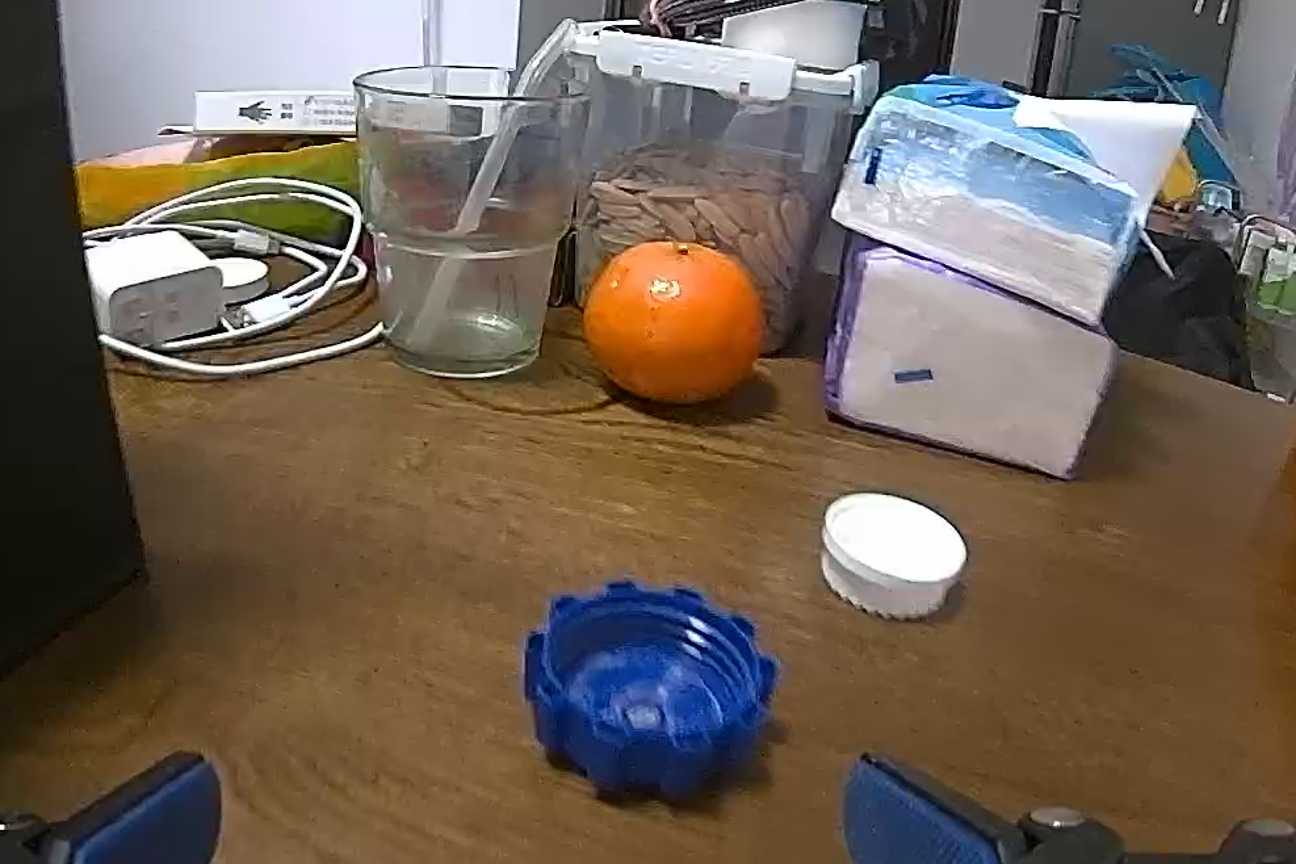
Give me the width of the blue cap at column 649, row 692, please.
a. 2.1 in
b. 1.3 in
a. 2.1 in
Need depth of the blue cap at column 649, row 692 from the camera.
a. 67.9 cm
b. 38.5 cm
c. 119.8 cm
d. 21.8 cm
d. 21.8 cm
